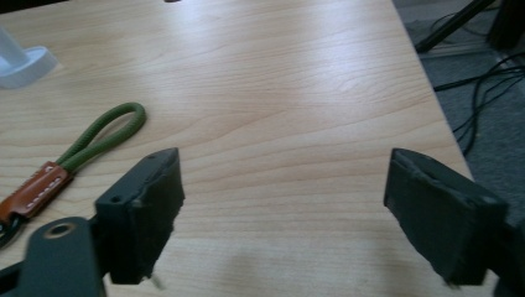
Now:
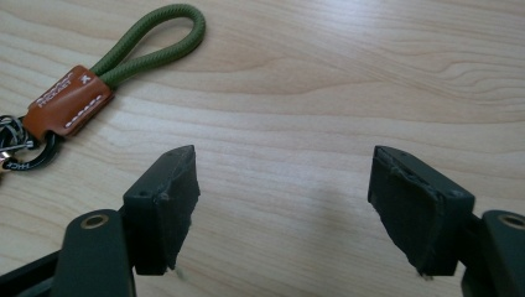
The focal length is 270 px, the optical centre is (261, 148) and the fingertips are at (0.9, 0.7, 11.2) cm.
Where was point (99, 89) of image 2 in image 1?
[58, 174]
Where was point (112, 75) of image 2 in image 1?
[70, 161]
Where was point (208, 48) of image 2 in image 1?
[148, 127]
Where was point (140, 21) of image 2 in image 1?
[95, 121]
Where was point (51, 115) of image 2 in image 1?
[17, 201]
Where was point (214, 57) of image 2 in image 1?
[152, 132]
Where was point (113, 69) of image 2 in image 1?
[71, 157]
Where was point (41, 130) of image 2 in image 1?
[6, 213]
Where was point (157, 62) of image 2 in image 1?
[107, 145]
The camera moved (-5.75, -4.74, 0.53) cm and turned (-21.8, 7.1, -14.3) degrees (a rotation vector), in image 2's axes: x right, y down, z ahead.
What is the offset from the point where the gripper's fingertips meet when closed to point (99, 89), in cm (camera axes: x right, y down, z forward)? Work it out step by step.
Match in image 1: (58, 174)
Lens distortion: small
Corrected for the turn = (58, 174) rotated by (21.8, -7.1, 14.3) degrees = (-6, -1)
Disparity in x = -6 - 99 = -105 px
Pixels from centre = -6 - 261 = -267 px
Depth = (focal length * move right - pixels from centre * move ahead) / disparity = (270 * (-5.75) - (-267) * 0.53) / (-105) = (-1552.5 - (-141.51)) / (-105) = -1410.99 / (-105) = 13.4 cm
Right of the camera = (x - centre x) * depth / focal length = (99 - 261) * 13.4 / 270 = -8.0 cm
Down from the camera = (y - centre y) * depth / focal length = (89 - 148) * 13.4 / 270 = -2.9 cm
Offset = (right, down, depth) - fingertips = (-8.0, -2.9, 13.4) - (0.9, 0.7, 11.2) = (-8.9, -3.6, 2.2) cm
Between the fingers? no
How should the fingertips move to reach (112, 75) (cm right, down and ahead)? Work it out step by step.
Match in image 1: (70, 161)
Lens distortion: small
Corrected for the turn = (70, 161) rotated by (21.8, -7.1, 14.3) degrees = (9, -14)
Disparity in x = 9 - 112 = -103 px
Pixels from centre = 9 - 261 = -252 px
Depth = (focal length * move right - pixels from centre * move ahead) / disparity = (270 * (-5.75) - (-252) * 0.53) / (-103) = (-1552.5 - (-133.56)) / (-103) = -1418.94 / (-103) = 13.8 cm
Right of the camera = (x - centre x) * depth / focal length = (112 - 261) * 13.8 / 270 = -7.6 cm
Down from the camera = (y - centre y) * depth / focal length = (75 - 148) * 13.8 / 270 = -3.7 cm
Offset = (right, down, depth) - fingertips = (-7.6, -3.7, 13.8) - (0.9, 0.7, 11.2) = (-8.5, -4.4, 2.6) cm
Between the fingers? no
